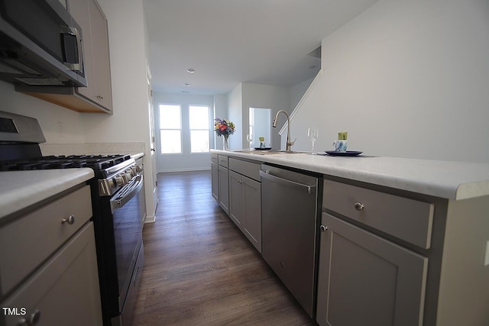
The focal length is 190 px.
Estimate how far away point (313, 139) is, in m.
1.664
